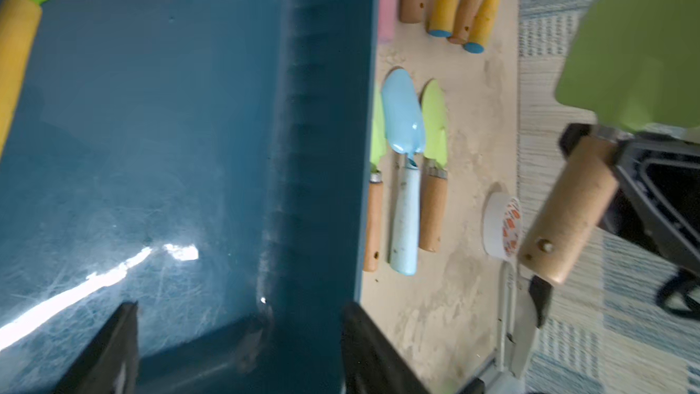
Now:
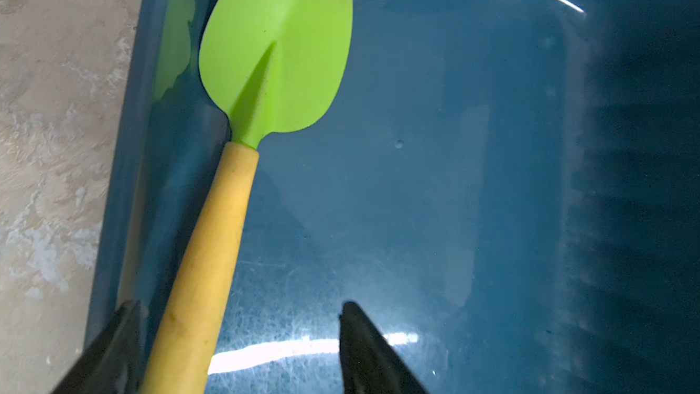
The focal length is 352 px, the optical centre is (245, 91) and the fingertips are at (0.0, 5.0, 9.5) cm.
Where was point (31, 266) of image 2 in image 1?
out of view
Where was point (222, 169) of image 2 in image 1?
[2, 14]
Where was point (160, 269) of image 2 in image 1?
out of view
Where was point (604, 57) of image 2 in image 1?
out of view
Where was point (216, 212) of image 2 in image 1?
out of view
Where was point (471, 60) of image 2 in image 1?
out of view
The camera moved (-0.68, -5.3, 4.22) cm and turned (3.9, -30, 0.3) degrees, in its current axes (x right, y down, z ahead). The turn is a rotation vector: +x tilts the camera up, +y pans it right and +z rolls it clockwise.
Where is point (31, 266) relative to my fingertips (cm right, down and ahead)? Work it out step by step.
In image 1: out of view, so can't triangulate
Depth by eye ≈ 17.0 cm
Right of the camera ≈ -10.3 cm
Down from the camera ≈ 7.9 cm
Offset = (right, down, depth) − fingertips = (-10.3, 7.9, 17.0) − (0.0, 5.0, 9.5) = (-10.3, 2.9, 7.5) cm
If I closed now, would that point be between the fingertips? no
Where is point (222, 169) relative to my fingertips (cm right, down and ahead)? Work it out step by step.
In image 1: (2, 14)
Lens distortion: small, but non-square pixels can throw off triangulation
Depth by eye ≈ 15.6 cm
Right of the camera ≈ -1.0 cm
Down from the camera ≈ 3.2 cm
Offset = (right, down, depth) − fingertips = (-1.0, 3.2, 15.6) − (0.0, 5.0, 9.5) = (-1.0, -1.8, 6.1) cm
If I closed now, would that point be between the fingertips? no
